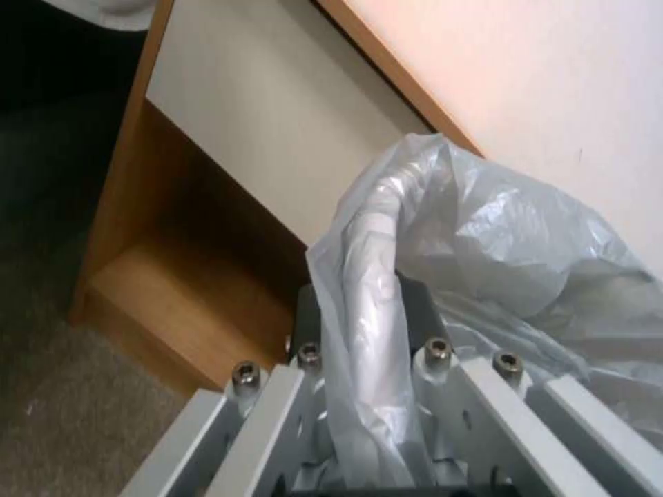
Of the point at (x=347, y=117) and the point at (x=179, y=327), the one in front from the camera's view is the point at (x=347, y=117).
The distance of the point at (x=143, y=438) from the point at (x=347, y=117) is about 38.5 cm.
Seen from the camera, the point at (x=37, y=326) lies at a depth of 41.4 cm.
Measured point to point, the point at (x=179, y=327) and the point at (x=121, y=411) are 10.1 cm apart.
